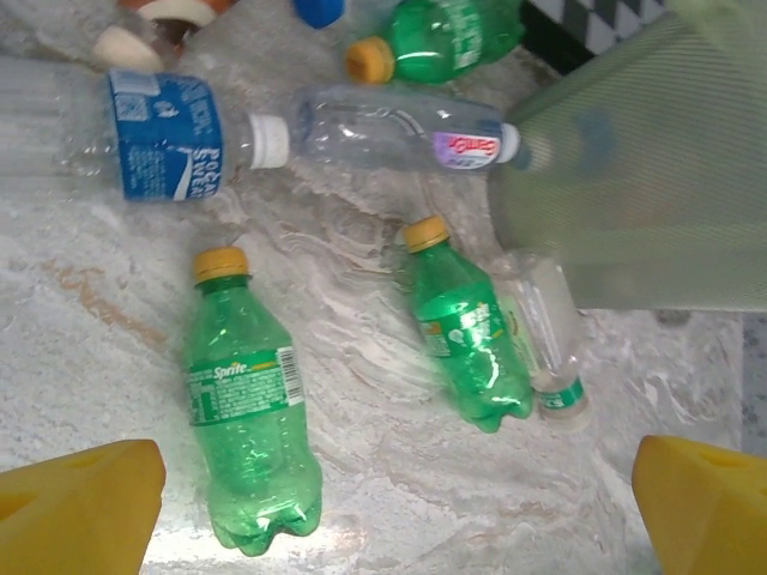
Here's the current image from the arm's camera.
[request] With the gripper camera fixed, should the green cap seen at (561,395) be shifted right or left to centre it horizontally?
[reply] left
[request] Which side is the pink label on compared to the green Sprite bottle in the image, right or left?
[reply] right
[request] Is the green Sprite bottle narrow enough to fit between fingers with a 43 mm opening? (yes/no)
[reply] No.
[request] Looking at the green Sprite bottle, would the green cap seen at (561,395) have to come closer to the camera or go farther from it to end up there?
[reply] closer
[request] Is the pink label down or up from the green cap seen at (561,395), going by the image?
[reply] up
